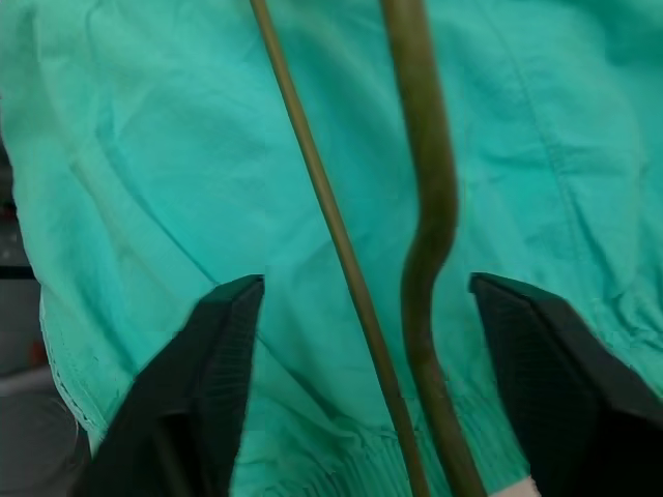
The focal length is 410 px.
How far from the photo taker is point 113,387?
15.1 cm

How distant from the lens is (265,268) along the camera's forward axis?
0.480 ft

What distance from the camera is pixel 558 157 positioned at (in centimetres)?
13.7

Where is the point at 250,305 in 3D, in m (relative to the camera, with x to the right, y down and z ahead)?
(-0.017, 0.013, 0.092)

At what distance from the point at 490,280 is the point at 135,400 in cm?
7.5

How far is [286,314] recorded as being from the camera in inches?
5.57

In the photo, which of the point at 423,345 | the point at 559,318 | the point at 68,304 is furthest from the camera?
the point at 68,304

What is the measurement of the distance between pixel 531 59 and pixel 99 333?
0.591 feet

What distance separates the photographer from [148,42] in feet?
0.509

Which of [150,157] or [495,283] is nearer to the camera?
[495,283]

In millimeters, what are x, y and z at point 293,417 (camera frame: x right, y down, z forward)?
(-11, 59, 142)

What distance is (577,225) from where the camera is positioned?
13.4 centimetres

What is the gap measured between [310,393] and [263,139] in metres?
0.091

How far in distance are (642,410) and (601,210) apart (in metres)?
0.094

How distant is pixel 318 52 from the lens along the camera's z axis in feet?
0.465

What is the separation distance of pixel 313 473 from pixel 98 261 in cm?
10.8

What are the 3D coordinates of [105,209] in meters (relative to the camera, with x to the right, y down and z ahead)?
(-0.083, -0.014, 0.153)

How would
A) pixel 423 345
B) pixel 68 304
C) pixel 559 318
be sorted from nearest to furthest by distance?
pixel 559 318 → pixel 423 345 → pixel 68 304

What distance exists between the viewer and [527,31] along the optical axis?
140mm

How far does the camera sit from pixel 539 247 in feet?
0.445

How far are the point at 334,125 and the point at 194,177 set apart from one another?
55 mm

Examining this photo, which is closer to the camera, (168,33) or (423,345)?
(423,345)

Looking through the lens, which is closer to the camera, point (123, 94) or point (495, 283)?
point (495, 283)
